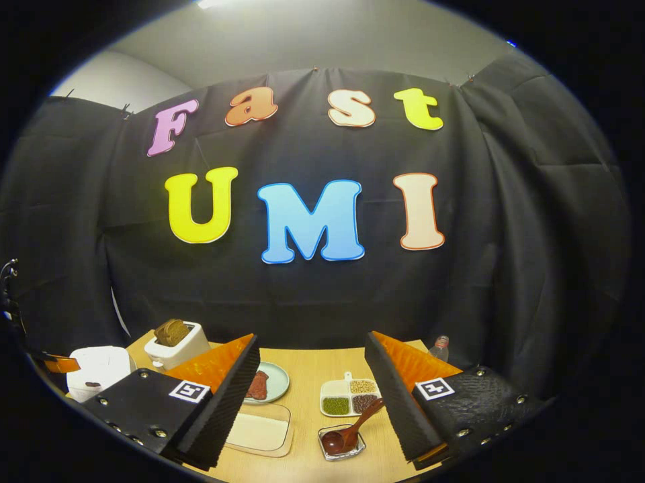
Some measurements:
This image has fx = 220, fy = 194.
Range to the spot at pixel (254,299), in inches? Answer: 28.6 in
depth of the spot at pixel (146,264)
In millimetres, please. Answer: 697 mm
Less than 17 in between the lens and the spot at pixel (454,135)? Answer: no
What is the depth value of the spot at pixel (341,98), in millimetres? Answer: 704 mm
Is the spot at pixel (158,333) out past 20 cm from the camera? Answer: yes
